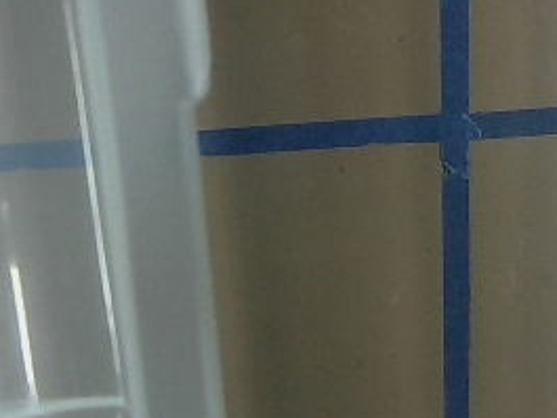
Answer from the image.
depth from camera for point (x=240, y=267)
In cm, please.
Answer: 35.4 centimeters
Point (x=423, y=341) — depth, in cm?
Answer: 36.8 centimeters
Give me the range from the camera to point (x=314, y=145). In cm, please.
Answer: 33.8 centimeters
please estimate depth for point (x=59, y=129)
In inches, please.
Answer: 13.1 inches
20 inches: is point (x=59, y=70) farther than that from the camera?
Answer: no
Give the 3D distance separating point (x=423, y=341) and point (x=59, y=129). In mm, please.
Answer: 154 millimeters
